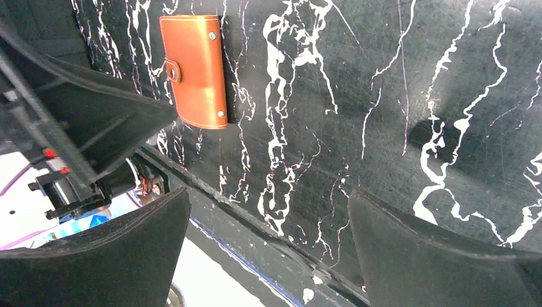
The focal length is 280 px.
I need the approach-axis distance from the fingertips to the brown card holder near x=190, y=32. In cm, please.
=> Roughly 16.4 cm ahead of the tips.
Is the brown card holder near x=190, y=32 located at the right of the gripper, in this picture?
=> No.
